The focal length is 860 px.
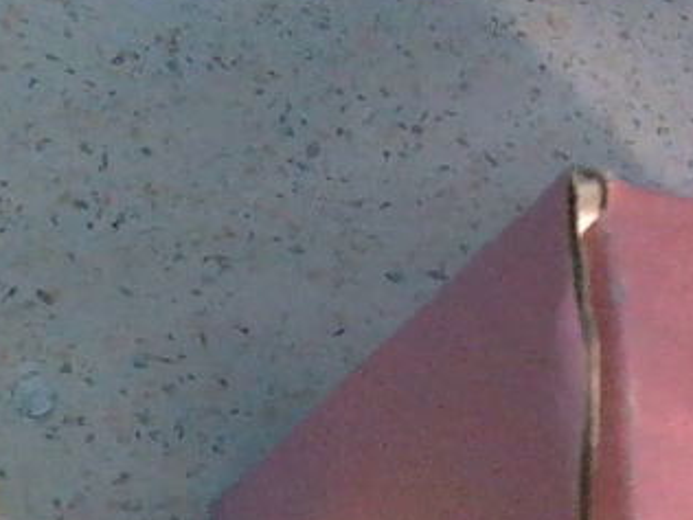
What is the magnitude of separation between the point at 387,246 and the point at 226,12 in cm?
6.7

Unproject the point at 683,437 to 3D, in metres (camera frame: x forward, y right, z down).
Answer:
(0.053, 0.022, 0.011)

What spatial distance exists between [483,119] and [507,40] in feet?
0.093

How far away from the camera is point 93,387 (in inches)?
6.56

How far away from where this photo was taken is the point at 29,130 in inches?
7.16

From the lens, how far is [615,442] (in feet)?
0.172

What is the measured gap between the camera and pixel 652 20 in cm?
26.2

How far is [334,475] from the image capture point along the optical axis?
0.101m

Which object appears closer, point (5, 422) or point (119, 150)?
point (5, 422)

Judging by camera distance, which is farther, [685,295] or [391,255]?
[391,255]

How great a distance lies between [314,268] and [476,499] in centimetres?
12.8

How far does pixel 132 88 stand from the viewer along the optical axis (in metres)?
0.194

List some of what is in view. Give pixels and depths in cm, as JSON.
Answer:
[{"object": "paper box", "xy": [441, 470], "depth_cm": 7.4}]

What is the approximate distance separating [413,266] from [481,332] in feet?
0.428

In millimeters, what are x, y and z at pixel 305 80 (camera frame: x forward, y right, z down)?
(210, -9, -43)

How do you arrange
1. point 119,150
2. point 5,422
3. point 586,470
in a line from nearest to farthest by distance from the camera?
point 586,470 → point 5,422 → point 119,150

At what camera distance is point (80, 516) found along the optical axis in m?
0.157

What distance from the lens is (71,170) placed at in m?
0.182
